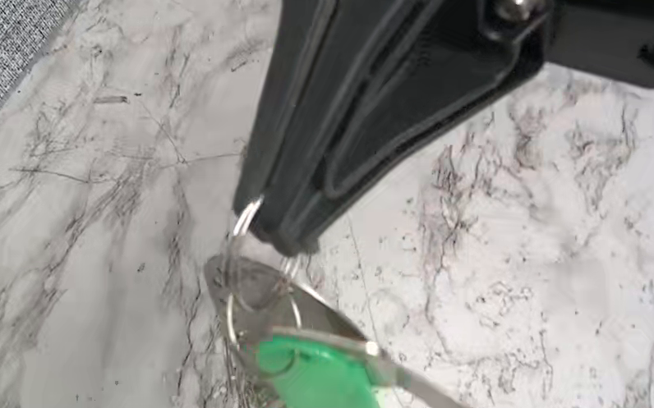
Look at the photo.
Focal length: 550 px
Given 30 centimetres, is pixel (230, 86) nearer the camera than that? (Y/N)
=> N
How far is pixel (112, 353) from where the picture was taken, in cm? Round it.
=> approximately 39 centimetres
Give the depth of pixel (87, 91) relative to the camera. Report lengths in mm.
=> approximately 561 millimetres
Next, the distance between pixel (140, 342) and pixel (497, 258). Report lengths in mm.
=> approximately 253 millimetres
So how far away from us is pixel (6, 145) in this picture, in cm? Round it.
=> approximately 54 centimetres
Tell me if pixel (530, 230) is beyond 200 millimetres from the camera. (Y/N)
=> Y
